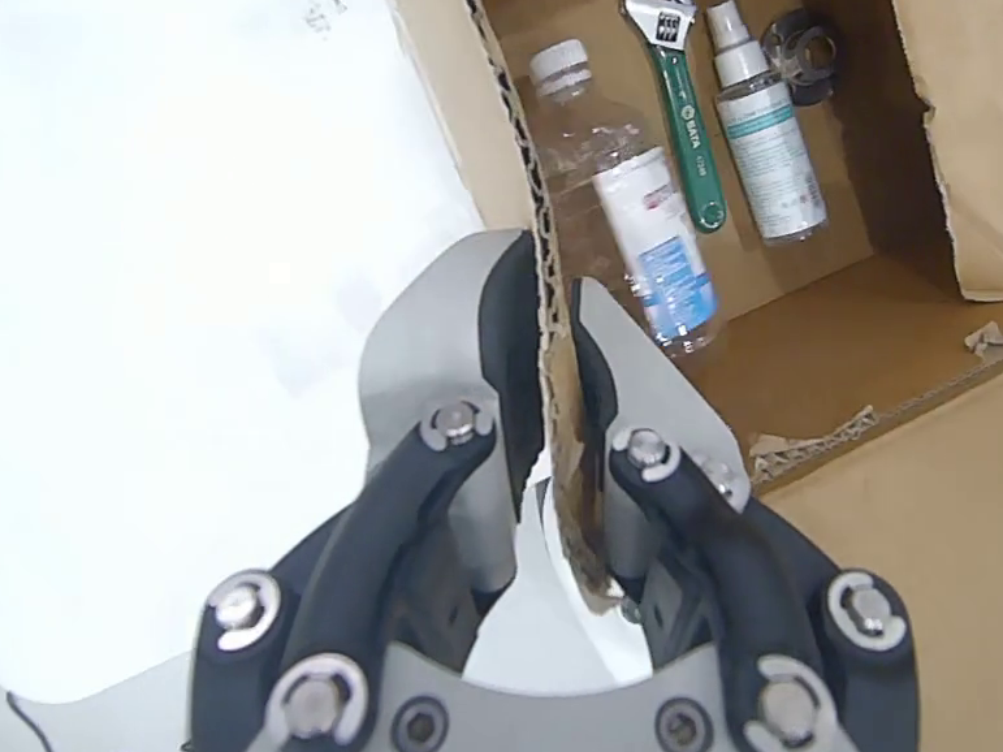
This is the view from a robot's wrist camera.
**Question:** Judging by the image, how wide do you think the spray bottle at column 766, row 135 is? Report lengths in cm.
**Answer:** approx. 3.9 cm

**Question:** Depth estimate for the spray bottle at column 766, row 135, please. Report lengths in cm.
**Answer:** approx. 33.0 cm

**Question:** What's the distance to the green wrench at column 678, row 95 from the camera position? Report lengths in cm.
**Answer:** approx. 33.4 cm

